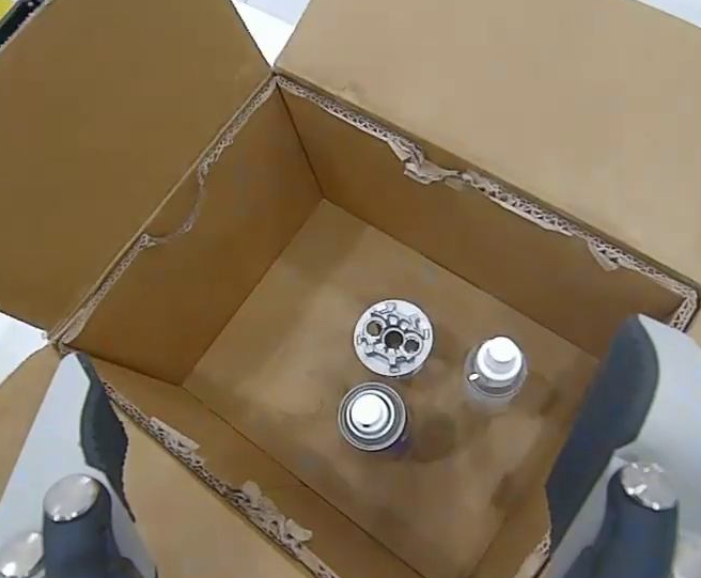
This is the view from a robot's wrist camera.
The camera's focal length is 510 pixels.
Which sits further from the lens, the surface at (29, 409) or the surface at (438, 397)? the surface at (438, 397)
What's the distance between the surface at (253, 256) and the surface at (438, 397)? around 19.8 centimeters
Depth to the surface at (368, 79), please. around 33.1 centimeters
